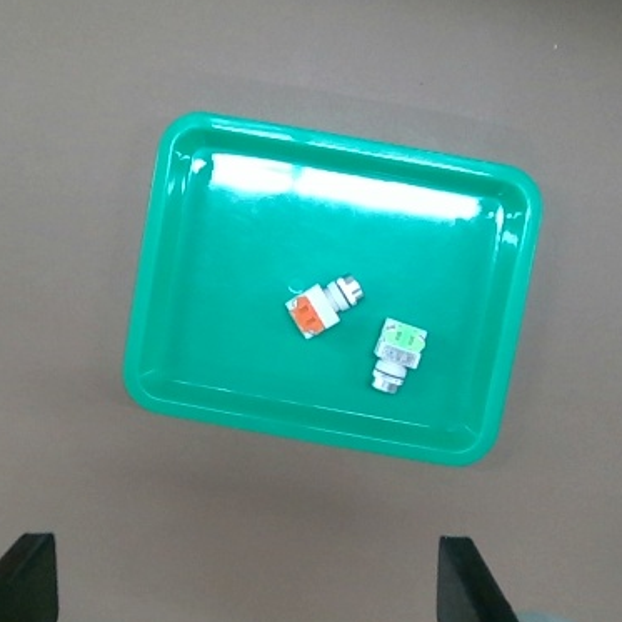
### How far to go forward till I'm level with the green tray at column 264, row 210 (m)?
0.429 metres from the fingertips.

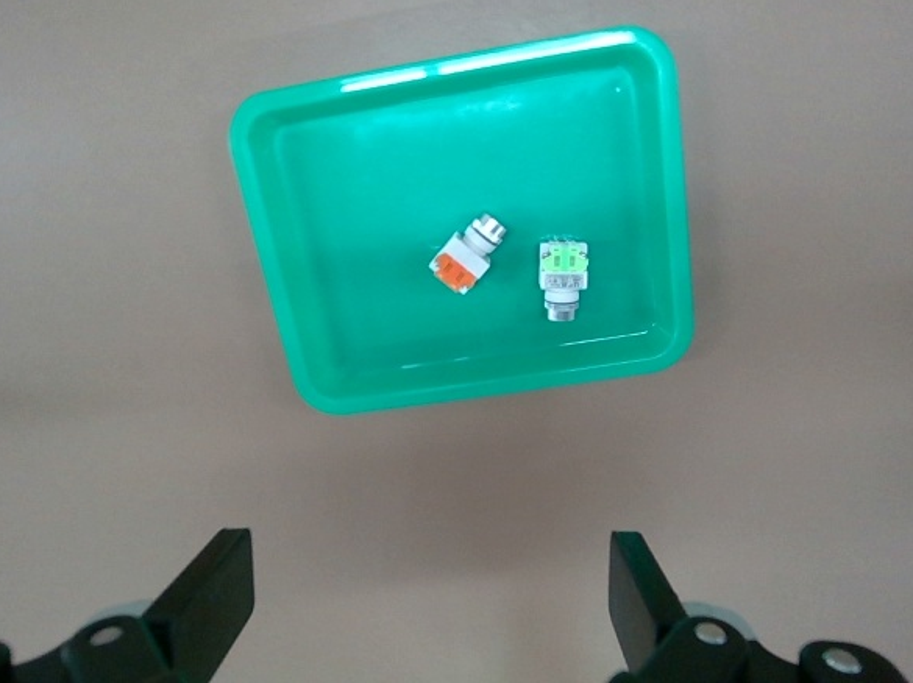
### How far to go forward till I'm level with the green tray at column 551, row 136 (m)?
0.323 metres from the fingertips.

